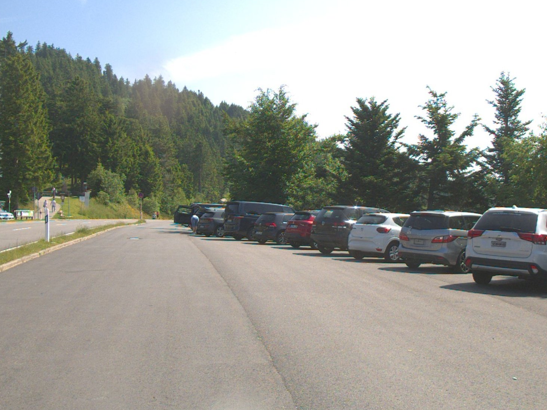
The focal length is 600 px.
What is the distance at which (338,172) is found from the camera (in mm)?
40380

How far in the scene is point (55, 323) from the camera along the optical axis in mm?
7617

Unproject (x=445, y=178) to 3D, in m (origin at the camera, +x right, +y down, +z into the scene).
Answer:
(8.91, -1.30, 31.47)

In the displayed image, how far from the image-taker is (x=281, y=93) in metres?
41.3

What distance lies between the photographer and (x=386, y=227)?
61.5 ft

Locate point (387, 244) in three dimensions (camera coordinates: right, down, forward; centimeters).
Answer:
(347, 116, 1858)

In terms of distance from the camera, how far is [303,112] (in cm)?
4240

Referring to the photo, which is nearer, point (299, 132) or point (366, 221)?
point (366, 221)

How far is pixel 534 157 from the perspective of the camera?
67.8 ft

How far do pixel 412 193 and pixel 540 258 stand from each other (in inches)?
802

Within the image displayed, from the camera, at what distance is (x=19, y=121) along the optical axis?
2944 inches

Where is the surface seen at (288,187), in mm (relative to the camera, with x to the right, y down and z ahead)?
(972, -1074, 38993)

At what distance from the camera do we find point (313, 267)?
51.3 ft

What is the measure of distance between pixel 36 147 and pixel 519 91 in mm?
61075

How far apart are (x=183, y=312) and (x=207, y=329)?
1.31 meters

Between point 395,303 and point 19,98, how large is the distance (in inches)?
2957

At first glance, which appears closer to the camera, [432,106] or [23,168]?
[432,106]

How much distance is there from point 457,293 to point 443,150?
23117mm

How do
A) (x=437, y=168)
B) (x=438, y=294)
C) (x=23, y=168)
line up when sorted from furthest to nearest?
(x=23, y=168) > (x=437, y=168) > (x=438, y=294)

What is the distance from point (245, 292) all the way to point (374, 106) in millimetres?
24512

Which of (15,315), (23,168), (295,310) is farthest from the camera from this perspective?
(23,168)

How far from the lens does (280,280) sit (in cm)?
1240

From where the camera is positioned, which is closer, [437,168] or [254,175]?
[437,168]
